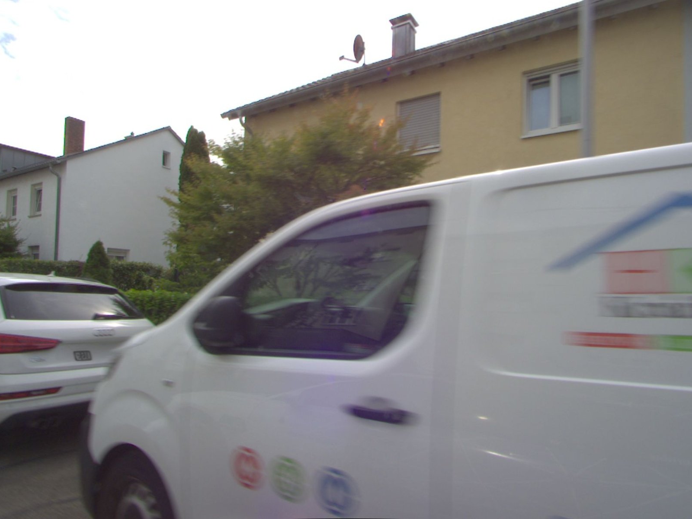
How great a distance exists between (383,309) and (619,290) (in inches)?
78.2

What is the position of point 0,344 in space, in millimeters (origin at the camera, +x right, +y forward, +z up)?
(-2794, 3414, -666)

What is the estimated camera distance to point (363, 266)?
155 centimetres

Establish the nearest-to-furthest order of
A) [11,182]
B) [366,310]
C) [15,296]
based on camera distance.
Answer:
[366,310], [15,296], [11,182]

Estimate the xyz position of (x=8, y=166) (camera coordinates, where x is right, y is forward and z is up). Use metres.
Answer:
(-18.94, 23.87, 5.03)

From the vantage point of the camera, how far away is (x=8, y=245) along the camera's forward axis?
15624 mm

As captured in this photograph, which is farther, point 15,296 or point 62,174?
point 62,174

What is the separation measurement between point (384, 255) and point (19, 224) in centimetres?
2363

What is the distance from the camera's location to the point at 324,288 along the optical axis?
1697 millimetres

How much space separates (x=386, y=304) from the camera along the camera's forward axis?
3243 millimetres

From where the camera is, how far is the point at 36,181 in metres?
18.9

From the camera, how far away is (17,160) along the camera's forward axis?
24222mm

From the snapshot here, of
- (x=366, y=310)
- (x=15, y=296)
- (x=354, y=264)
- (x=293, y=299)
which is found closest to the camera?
(x=354, y=264)

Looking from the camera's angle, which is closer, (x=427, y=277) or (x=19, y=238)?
(x=427, y=277)

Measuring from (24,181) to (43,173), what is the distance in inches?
73.1

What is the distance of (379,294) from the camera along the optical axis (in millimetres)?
3253

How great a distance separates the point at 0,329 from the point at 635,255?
4328mm

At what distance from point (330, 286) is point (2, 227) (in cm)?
2015

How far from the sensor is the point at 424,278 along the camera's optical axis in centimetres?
140

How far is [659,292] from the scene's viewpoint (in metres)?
1.24

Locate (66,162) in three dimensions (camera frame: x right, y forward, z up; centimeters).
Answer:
(-1152, 1754, 384)

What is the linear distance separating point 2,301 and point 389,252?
12.6ft

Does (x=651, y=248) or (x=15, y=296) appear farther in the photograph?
(x=15, y=296)
